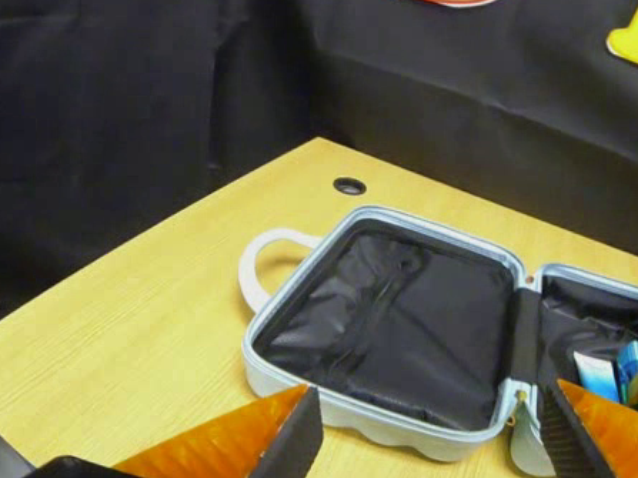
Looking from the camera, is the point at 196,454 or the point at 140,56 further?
the point at 140,56

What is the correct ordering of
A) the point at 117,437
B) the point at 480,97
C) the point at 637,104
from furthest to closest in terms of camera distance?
the point at 480,97 → the point at 637,104 → the point at 117,437

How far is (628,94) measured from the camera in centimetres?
52.6

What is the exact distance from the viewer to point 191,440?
0.115m

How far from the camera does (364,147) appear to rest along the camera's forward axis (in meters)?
0.792

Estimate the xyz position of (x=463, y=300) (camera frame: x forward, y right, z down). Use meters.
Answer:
(0.438, 0.142, 0.072)

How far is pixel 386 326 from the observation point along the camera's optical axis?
387 millimetres

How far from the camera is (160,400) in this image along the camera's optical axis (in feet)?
1.092

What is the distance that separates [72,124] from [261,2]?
424 mm

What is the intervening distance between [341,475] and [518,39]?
67.4 cm

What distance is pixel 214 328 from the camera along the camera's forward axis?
410mm

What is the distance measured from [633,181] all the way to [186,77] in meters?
0.801

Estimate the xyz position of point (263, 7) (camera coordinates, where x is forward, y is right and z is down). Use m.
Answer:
(0.727, -0.128, -0.464)

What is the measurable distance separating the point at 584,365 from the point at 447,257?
0.688ft

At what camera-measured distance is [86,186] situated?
2.602 ft

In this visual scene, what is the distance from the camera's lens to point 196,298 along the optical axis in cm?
43.8

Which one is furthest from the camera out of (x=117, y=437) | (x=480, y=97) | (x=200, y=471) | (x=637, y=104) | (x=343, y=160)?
(x=343, y=160)

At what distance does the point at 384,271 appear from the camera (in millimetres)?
463

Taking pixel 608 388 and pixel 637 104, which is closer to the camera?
pixel 608 388

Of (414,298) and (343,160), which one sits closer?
(414,298)

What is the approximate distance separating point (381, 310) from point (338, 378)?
101 mm

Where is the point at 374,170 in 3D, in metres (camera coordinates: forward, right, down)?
(0.756, 0.092, -0.131)

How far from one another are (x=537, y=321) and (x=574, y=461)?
324mm
